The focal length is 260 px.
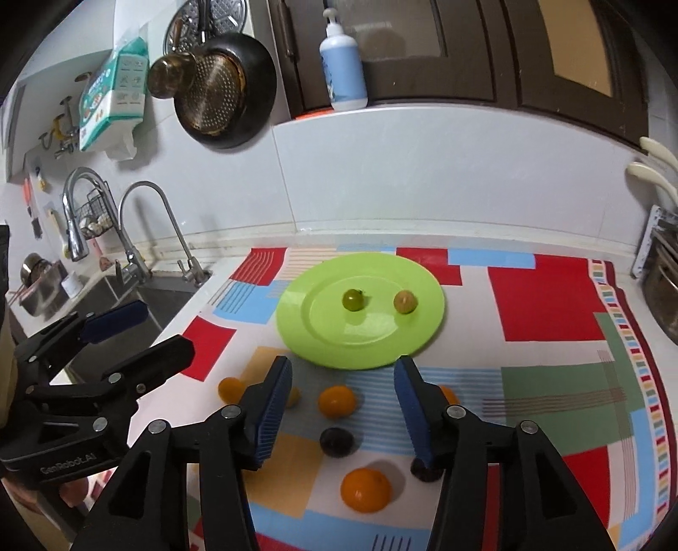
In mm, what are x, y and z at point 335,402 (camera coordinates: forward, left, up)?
(220, 6, -100)

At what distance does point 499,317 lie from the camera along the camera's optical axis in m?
0.292

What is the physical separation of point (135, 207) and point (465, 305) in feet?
2.784

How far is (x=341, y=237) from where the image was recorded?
44.9cm

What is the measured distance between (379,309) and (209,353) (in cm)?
24.0

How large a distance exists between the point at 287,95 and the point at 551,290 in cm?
55.3

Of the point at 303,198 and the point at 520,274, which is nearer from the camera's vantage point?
the point at 520,274

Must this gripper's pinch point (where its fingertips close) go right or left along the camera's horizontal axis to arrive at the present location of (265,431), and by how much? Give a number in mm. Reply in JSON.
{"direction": "left", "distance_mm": 26}

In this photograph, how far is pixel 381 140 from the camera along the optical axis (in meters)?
0.337

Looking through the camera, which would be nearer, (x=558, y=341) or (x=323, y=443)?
(x=323, y=443)

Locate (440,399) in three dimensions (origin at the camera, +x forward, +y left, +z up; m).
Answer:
(0.082, -0.034, -0.038)

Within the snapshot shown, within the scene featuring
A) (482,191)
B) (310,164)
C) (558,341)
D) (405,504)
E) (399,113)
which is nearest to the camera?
(405,504)

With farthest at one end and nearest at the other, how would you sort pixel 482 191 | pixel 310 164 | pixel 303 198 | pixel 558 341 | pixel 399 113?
pixel 303 198 → pixel 310 164 → pixel 482 191 → pixel 399 113 → pixel 558 341

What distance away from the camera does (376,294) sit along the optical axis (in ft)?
1.180

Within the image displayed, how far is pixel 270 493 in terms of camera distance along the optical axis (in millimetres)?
174

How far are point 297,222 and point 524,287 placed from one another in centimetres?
40.5

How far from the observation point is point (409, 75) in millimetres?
305

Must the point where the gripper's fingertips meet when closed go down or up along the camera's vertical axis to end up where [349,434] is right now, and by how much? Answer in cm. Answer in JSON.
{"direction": "down", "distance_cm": 8.5}

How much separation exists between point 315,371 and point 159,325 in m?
0.365

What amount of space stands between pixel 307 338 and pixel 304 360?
0.090ft

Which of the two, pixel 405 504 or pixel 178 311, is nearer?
pixel 405 504

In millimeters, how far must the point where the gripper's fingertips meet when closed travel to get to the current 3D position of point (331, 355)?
151

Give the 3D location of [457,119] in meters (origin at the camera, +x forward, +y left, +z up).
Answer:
(0.283, -0.162, 0.242)

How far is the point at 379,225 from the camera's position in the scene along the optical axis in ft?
1.412

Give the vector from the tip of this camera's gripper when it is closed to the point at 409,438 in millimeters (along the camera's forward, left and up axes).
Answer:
(73, -58, -96)

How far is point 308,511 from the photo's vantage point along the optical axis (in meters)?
0.159

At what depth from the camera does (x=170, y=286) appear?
53.3cm
